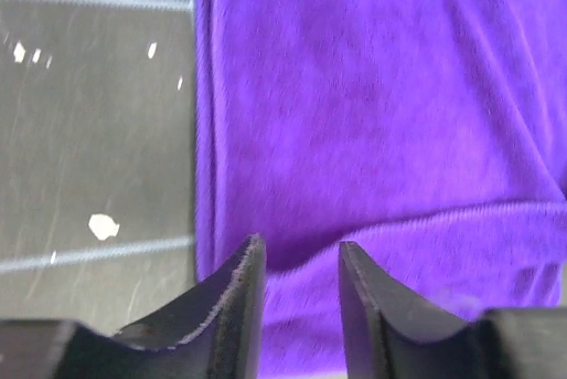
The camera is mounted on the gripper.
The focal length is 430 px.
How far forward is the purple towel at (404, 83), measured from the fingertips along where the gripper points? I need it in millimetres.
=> about 123 mm
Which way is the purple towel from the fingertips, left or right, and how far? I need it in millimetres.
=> right: 57 mm
